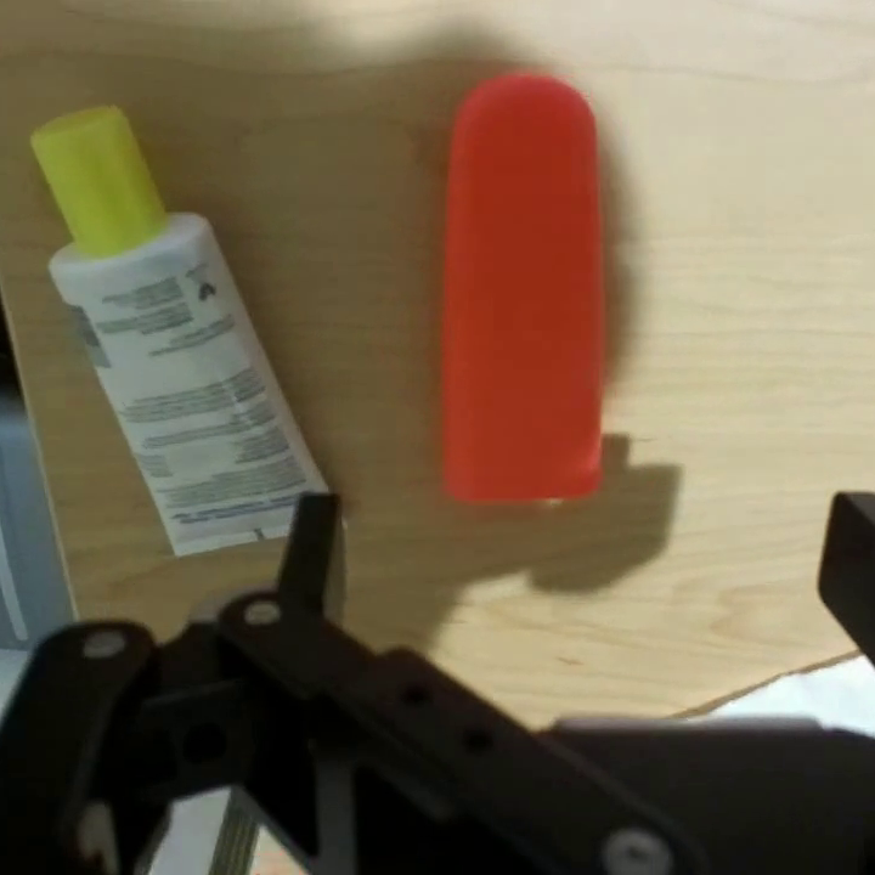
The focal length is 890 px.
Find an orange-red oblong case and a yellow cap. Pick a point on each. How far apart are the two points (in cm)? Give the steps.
Orange-red oblong case: pixel (525, 292), depth ≈ 20.2 cm
Yellow cap: pixel (103, 182), depth ≈ 19.9 cm
Difference in the image plane ≈ 9.8 cm
Depth difference = 20.2 - 19.9 = 0.3 cm
Straight-line distance = sqrt(difference in the image plane^2 + depth difference^2) = sqrt(9.8^2 + 0.3^2) = 9.8 cm
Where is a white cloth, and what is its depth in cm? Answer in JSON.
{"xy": [811, 698], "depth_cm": 29.1}
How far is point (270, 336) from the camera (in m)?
0.240
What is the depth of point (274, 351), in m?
0.242
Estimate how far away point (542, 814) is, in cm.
7.3
